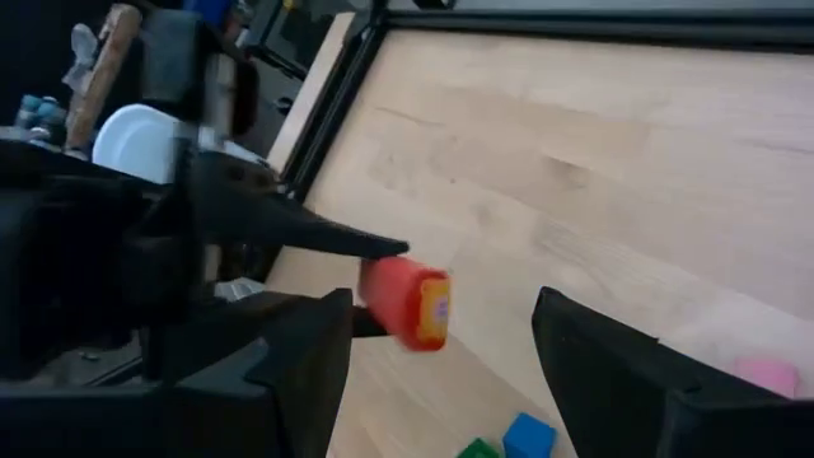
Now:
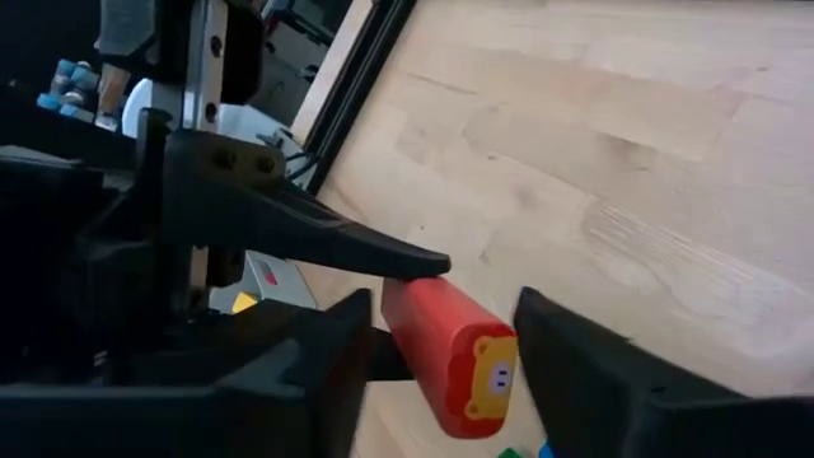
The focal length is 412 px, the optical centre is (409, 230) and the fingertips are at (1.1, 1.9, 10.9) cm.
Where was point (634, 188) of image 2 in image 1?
[574, 204]
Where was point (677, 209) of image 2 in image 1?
[608, 220]
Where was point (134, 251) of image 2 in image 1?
[170, 242]
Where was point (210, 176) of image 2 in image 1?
[227, 185]
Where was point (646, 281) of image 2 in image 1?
[586, 282]
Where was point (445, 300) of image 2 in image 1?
[402, 265]
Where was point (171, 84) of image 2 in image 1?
[189, 120]
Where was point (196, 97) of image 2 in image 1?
[210, 129]
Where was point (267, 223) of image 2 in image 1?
[271, 221]
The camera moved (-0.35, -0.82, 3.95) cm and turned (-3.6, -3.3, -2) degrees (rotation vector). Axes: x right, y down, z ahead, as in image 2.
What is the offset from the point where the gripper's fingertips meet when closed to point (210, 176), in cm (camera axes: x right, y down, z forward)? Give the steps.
Match in image 1: (227, 185)
Lens distortion: small
Corrected for the turn = (227, 185) rotated by (3.6, 3.3, 2) degrees = (255, 154)
Parallax in x = 255 - 210 = 45 px
Pixels from centre = 255 - 409 = -154 px
Depth = (focal length × move right - pixels from centre × move ahead) / parallax = (412 × (-0.35) - (-154) × 3.95) / 45 = (-144.2 - (-608.3)) / 45 = 464.1 / 45 = 10.3 cm
Right of the camera = (x - centre x) × depth / focal length = (210 - 409) × 10.3 / 412 = -5.0 cm
Down from the camera = (y - centre y) × depth / focal length = (176 - 230) × 10.3 / 412 = -1.4 cm
Offset = (right, down, depth) - fingertips = (-5.0, -1.4, 10.3) - (1.1, 1.9, 10.9) = (-6.1, -3.3, -0.6) cm
Between the fingers? no
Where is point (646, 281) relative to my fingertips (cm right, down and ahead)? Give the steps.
Match in image 1: (586, 282)
Lens distortion: small
Corrected for the turn = (586, 282) rotated by (3.6, 3.3, 2) degrees = (612, 264)
Parallax in x = 612 - 646 = -34 px
Pixels from centre = 612 - 409 = 203 px
Depth = (focal length × move right - pixels from centre × move ahead) / parallax = (412 × (-0.35) - 203 × 3.95) / (-34) = (-144.2 - 801.85) / (-34) = -946.05 / (-34) = 27.8 cm
Right of the camera ≈ 16.2 cm
Down from the camera ≈ 3.5 cm
Offset = (right, down, depth) - fingertips = (16.2, 3.5, 27.8) - (1.1, 1.9, 10.9) = (15.1, 1.6, 16.9) cm
Between the fingers? no
